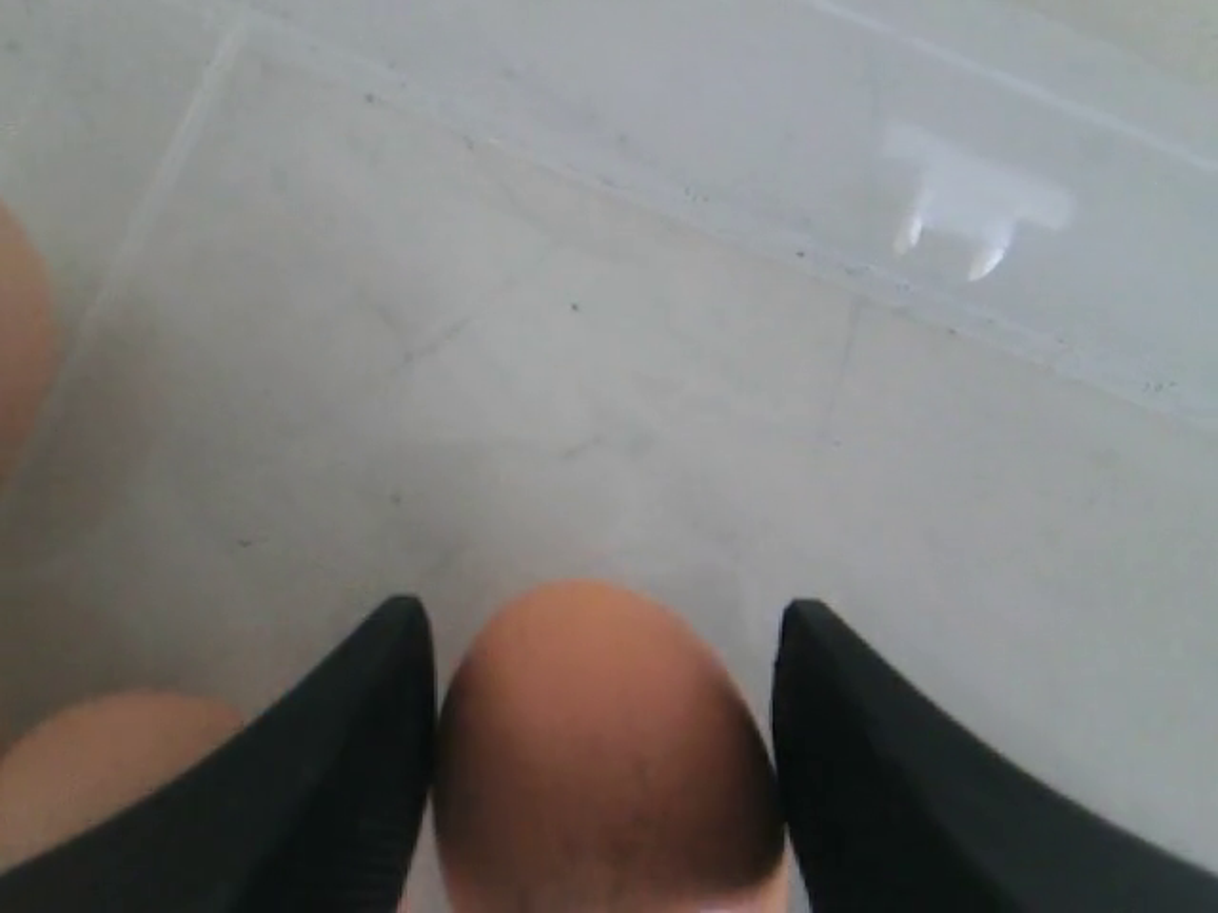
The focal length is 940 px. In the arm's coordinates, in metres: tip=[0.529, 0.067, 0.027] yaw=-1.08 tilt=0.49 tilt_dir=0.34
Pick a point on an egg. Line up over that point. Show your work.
Egg: at (604, 752)
Where the gripper would land: (601, 667)
Offset right in the picture ≈ -0.001 m
Offset up in the picture ≈ -0.006 m
Picture right, in the arm's axes = (cos(yaw), sin(yaw)) = (cos(-1.08), sin(-1.08)) = (0.471, -0.882)
Picture up, in the arm's axes = (-sin(yaw), cos(yaw)) = (0.882, 0.471)
Move = offset right × picture right + offset up × picture up = -0.001 × (0.471, -0.882) + (-0.006) × (0.882, 0.471) = (-0.006, -0.002) m
Target = tip + move = (0.529, 0.067) + (-0.006, -0.002) = (0.523, 0.065) m
Length of the move = √((-0.006)² + (-0.002)²) = 0.006 m
Already lined up (within 0.02 m)? 0.006 < 0.02, so yes
